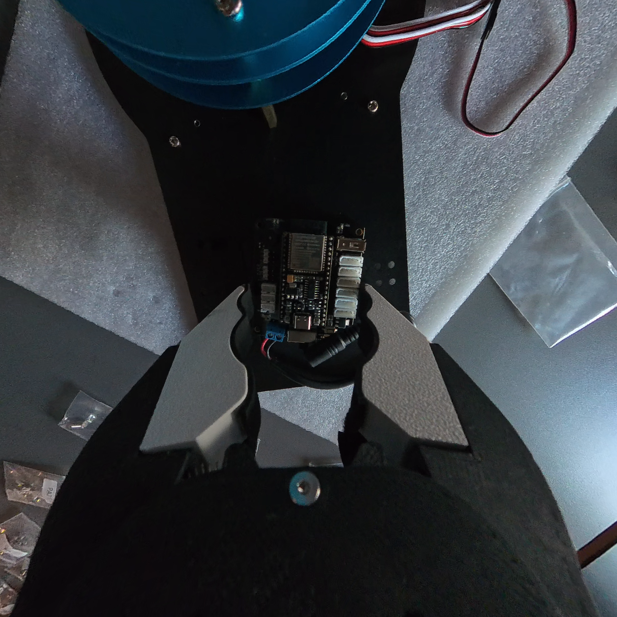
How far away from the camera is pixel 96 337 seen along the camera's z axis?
17.8 centimetres

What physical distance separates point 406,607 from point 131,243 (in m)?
0.19

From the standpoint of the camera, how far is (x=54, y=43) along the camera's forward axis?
0.428ft

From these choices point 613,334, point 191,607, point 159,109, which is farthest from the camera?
point 613,334

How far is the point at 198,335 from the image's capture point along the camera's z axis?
9.6cm

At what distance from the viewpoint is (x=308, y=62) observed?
90 mm

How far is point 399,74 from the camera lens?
126mm

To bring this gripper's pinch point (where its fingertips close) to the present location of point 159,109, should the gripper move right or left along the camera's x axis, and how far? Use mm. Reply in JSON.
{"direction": "left", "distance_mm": 74}

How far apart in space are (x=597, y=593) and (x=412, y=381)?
36.4 centimetres

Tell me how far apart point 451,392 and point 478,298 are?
117 millimetres

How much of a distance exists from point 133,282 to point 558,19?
262 mm

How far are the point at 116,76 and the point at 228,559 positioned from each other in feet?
0.64

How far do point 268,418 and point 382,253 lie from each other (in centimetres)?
14.2

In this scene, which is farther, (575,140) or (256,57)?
(575,140)

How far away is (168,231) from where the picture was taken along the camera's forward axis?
0.507ft

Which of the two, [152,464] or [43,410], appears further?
[43,410]

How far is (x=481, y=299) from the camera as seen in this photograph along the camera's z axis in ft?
0.54

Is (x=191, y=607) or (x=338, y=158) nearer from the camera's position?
(x=191, y=607)

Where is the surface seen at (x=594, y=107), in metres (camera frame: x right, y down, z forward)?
(0.144, -0.101, 0.130)

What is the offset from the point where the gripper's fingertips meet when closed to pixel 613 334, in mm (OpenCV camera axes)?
(200, 30, 16)

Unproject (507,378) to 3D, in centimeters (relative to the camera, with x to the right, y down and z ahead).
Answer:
(13.8, 4.8, 17.9)

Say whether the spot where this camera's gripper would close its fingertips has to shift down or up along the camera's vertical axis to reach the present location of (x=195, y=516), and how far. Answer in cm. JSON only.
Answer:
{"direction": "down", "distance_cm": 5.1}

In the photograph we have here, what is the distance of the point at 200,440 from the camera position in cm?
6.2

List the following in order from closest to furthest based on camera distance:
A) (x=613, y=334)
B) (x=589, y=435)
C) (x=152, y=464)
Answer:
(x=152, y=464), (x=613, y=334), (x=589, y=435)

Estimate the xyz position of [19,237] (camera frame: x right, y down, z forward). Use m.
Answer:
(-0.176, -0.043, 0.157)

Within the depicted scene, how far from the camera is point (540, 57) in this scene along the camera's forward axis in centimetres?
12.7

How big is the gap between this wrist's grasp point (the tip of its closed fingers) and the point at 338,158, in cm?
7.0
